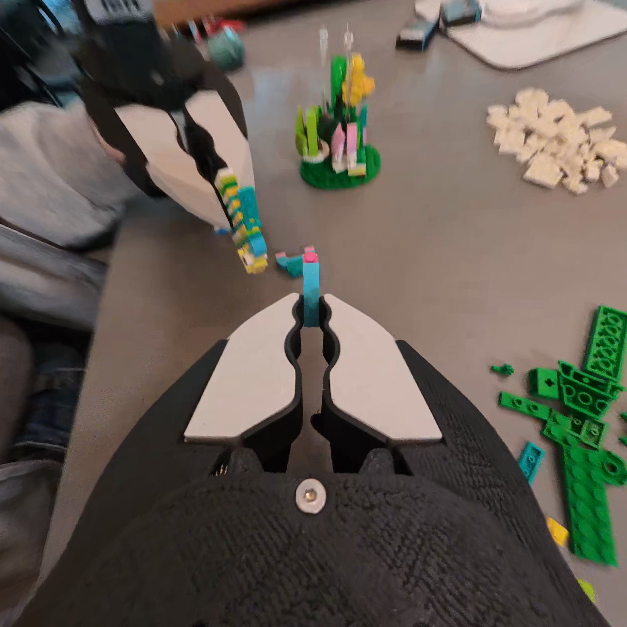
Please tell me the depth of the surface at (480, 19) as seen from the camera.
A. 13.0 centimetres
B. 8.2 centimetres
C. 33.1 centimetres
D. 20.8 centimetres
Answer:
C
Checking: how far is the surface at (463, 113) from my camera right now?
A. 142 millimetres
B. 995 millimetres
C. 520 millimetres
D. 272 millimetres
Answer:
D
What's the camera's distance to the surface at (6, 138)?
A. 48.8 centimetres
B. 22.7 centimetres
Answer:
B
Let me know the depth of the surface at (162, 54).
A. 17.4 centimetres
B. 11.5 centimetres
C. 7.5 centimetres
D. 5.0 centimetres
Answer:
A
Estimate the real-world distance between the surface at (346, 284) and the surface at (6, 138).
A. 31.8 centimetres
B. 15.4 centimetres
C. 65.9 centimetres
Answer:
A
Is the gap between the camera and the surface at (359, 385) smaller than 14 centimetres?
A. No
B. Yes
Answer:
B
